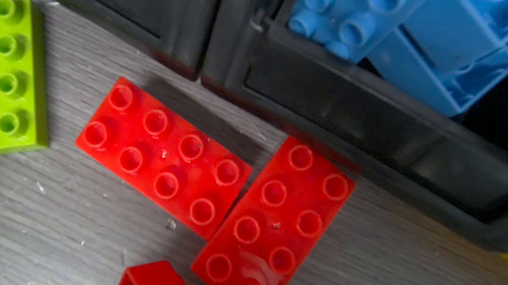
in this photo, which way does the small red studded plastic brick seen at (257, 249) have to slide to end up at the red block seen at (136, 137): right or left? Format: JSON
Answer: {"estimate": "left"}
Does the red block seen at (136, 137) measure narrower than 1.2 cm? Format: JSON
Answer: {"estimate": false}
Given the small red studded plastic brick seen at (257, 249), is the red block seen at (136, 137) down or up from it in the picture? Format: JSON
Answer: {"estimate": "up"}
